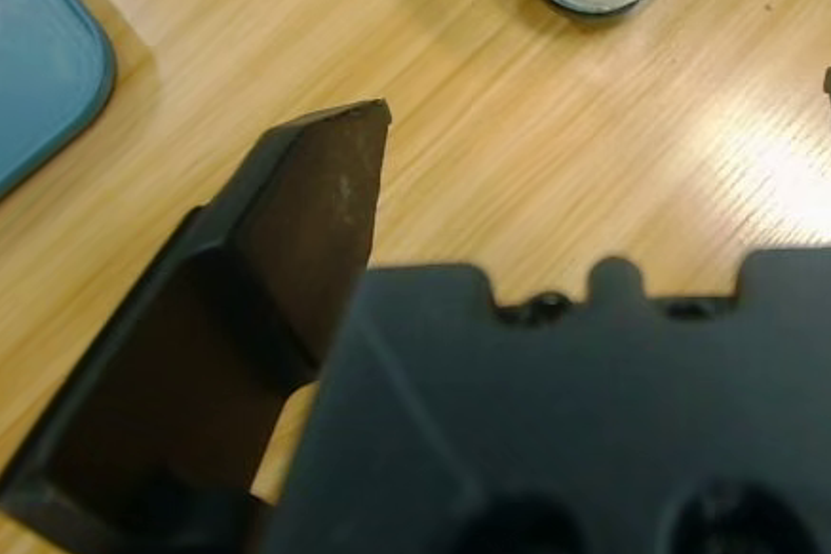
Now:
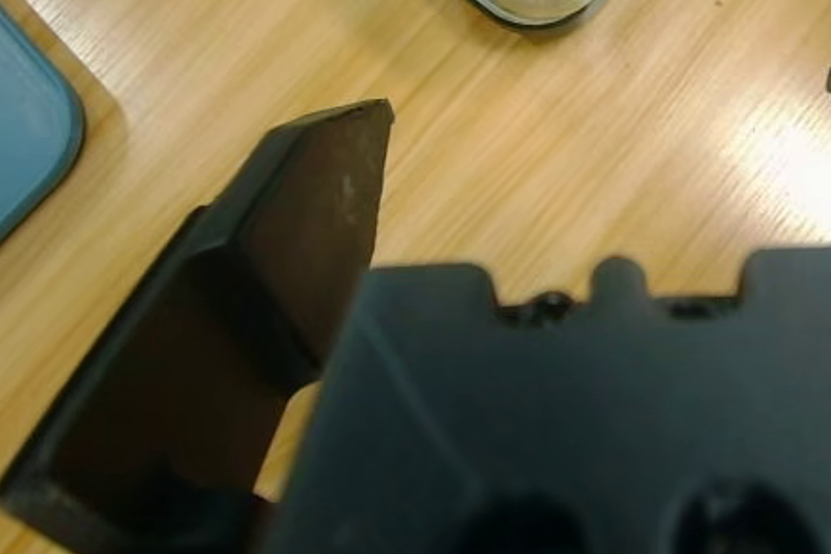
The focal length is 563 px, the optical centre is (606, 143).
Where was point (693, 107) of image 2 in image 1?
[736, 109]
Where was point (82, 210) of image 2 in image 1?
[106, 160]
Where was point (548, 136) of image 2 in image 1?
[590, 125]
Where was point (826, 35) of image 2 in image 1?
out of view
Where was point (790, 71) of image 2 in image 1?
out of view
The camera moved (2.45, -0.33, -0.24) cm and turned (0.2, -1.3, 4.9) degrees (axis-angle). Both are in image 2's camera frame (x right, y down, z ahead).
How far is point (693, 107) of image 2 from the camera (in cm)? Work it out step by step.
Match in image 1: (736, 109)
Lens distortion: small
Without the rotation = (736, 109) rotated by (-0.2, 1.3, -4.9) degrees = (746, 99)
Disparity in x = 746 − 693 = 53 px
Pixels from centre = 746 − 606 = 140 px
Depth = (focal length × move right − pixels from centre × move ahead) / disparity = (563 × 2.45 − 140 × (-0.24)) / 53 = (1379.35 − (-33.6)) / 53 = 1412.95 / 53 = 26.7 cm
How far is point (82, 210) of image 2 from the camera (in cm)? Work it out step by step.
Match in image 1: (106, 160)
Lens distortion: small
Without the rotation = (106, 160) rotated by (-0.2, 1.3, -4.9) degrees = (132, 203)
Disparity in x = 132 − 82 = 50 px
Pixels from centre = 132 − 606 = -474 px
Depth = (focal length × move right − pixels from centre × move ahead) / disparity = (563 × 2.45 − (-474) × (-0.24)) / 50 = (1379.35 − 113.76) / 50 = 1265.59 / 50 = 25.3 cm
